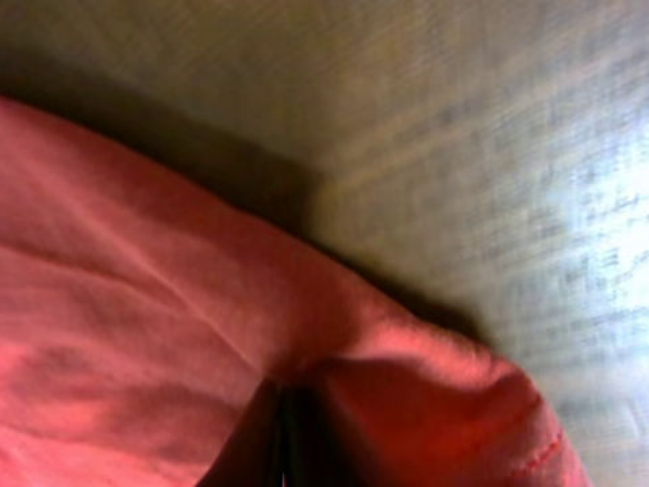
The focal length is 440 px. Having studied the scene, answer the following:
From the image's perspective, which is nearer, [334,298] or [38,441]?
[334,298]

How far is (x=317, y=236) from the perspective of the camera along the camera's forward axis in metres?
0.08

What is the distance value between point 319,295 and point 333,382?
0.02m

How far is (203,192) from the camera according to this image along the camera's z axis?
0.237ft

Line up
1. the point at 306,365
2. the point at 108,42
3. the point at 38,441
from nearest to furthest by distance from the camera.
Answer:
the point at 108,42, the point at 306,365, the point at 38,441

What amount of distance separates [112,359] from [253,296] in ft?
0.13

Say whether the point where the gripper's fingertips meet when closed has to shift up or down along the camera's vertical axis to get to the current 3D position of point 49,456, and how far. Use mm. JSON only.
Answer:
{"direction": "down", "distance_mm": 22}

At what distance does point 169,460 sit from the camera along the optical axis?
10.4 cm

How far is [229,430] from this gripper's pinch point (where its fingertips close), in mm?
16

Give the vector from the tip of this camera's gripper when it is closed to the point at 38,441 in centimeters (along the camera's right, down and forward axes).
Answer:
(-6.5, 1.7, 1.2)

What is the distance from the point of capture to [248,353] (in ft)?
0.28

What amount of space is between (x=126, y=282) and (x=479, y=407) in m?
0.07

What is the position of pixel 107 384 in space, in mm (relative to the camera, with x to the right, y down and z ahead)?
(-49, 32, 95)

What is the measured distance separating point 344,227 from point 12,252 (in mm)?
63

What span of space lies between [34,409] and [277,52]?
0.331 feet

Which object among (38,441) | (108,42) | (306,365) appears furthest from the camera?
(38,441)

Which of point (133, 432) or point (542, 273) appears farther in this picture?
point (133, 432)

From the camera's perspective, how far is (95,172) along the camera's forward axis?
0.225 ft

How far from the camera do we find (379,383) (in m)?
0.09

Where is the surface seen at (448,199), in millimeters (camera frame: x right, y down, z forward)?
(19, -7, 70)

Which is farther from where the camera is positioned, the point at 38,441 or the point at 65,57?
the point at 38,441

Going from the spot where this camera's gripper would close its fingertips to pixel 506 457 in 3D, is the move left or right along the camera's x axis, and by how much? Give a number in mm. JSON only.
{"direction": "right", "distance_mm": 46}

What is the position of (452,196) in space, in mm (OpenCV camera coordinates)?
(20, -7, 70)

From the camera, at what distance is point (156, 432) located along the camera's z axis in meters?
0.10

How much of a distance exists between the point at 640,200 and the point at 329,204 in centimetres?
4.6

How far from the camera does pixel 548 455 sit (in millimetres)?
94

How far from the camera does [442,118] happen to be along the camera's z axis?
64mm
